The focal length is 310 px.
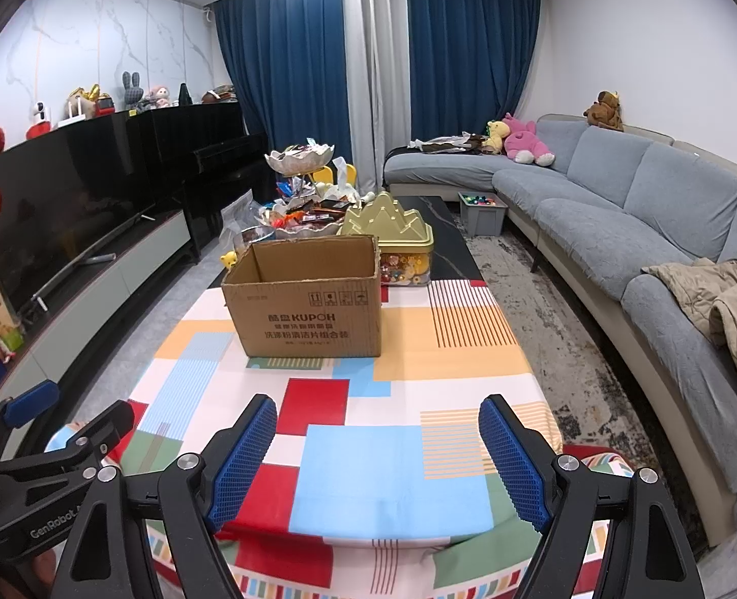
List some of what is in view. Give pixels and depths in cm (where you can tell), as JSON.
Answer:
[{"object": "grey sofa", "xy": [643, 225]}, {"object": "grey toy bin", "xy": [483, 209], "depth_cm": 177.5}, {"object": "gold mountain-shaped tin", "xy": [391, 240], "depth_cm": 62.5}, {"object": "beige jacket", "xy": [730, 306]}]

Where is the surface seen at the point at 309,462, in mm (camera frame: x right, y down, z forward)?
(-75, 202, 350)

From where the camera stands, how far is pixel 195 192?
1.80m

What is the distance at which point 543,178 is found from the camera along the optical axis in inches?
63.38

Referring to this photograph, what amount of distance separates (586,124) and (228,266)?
7.950ft

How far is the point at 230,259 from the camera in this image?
2.343 ft

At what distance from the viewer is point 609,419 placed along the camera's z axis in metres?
0.72

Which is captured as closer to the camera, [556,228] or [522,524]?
[522,524]

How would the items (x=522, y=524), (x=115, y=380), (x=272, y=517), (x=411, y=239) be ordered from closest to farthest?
1. (x=522, y=524)
2. (x=272, y=517)
3. (x=411, y=239)
4. (x=115, y=380)

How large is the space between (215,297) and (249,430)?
0.69 meters

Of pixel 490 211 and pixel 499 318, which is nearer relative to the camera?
pixel 499 318

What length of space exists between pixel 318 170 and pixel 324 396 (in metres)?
0.63

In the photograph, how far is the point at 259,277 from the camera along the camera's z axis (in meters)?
0.58

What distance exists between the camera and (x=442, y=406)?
409mm

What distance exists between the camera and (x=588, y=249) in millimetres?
879

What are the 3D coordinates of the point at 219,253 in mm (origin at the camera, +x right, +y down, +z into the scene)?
(-1041, -328, 2005)

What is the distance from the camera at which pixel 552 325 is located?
111.9cm

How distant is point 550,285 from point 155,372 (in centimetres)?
159.0
